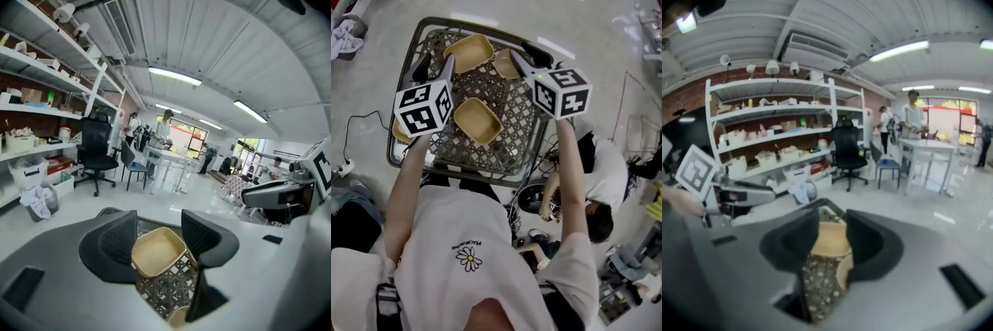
farther item, the container near (158, 254) vs the office chair near (97, 155) - the office chair
the surface at (76, 192) distance from viewpoint - 98 cm
the container near (158, 254) to the office chair near (97, 155) dist - 153 cm
farther object (the surface at (217, 129) | the surface at (210, 208)) - the surface at (217, 129)
nearer item, the surface at (238, 214) vs the surface at (198, 185) - the surface at (238, 214)
camera depth of the surface at (176, 181) - 272 cm
the surface at (214, 133) z distance from camera - 468 cm
